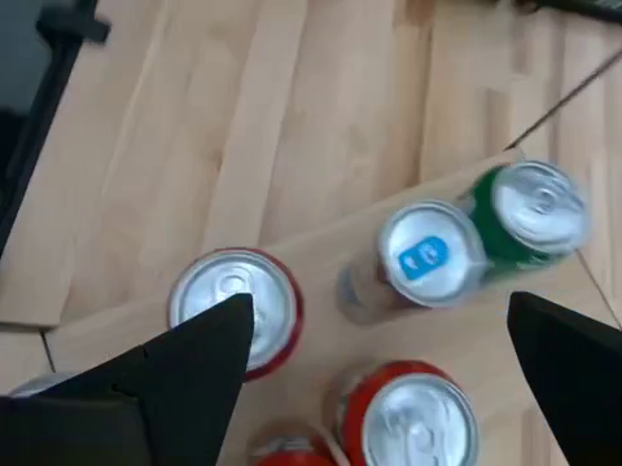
- Which direction, up or down in its own view, must the hand go to point right at the red can near (275, 311)? Answer in a sentence.
- Move down in the image.
- Estimate the camera's range to the red can near (275, 311). Tell me briefly.
- Roughly 7.4 in.
- distance left right from fingers to the blue-tabbed can near (428, 259)? Tell me briefly.
- Roughly 1.0 in right for the blue-tabbed can near (428, 259).
- Would the gripper still be short of the blue-tabbed can near (428, 259) after advancing 2 in in the direction it points? Reply YES or NO.
- YES
- lateral delta fingertips to the red can near (275, 311)
Tell me briefly.
- Best guess: 1.7 in left.
- Can you tell how far the green can near (531, 212) is from the camera? Tell me briefly.
- Looks like 8.7 in.
